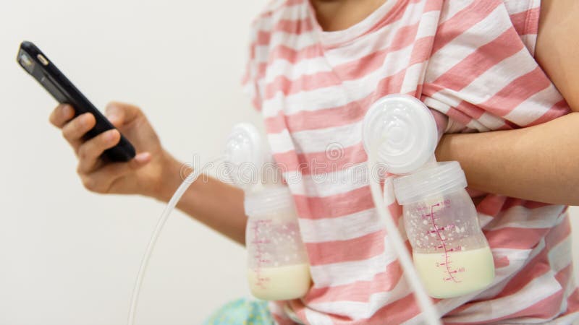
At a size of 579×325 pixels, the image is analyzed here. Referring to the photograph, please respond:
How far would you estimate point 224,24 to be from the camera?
87 centimetres

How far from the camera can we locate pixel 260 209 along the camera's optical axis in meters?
0.52

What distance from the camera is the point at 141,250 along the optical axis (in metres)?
0.84

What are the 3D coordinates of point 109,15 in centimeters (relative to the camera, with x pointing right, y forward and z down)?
(-30, 81, -24)

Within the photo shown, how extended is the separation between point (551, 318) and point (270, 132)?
13.8 inches

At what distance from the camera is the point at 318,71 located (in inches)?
22.9

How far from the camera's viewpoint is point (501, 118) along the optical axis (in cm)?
45

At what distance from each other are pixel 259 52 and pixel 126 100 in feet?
0.91

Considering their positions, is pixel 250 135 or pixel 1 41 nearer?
pixel 250 135

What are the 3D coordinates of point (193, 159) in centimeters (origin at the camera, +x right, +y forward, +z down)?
(-17, 85, -1)

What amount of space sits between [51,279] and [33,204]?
4.9 inches

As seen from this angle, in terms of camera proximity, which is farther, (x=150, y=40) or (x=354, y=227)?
(x=150, y=40)

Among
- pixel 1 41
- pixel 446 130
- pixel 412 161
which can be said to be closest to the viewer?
pixel 412 161

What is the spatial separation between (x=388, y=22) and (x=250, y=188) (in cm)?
23

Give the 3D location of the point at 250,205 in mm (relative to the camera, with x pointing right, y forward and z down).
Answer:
(-42, 527, 46)

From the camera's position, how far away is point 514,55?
446mm

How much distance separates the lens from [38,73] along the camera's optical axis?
19.1 inches

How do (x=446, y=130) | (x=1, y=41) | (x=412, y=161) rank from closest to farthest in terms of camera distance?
1. (x=412, y=161)
2. (x=446, y=130)
3. (x=1, y=41)

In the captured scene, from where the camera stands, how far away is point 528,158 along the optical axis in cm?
42

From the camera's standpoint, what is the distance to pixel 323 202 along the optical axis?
21.4 inches

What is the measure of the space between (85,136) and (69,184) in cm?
29

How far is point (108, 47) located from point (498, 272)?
0.68 metres
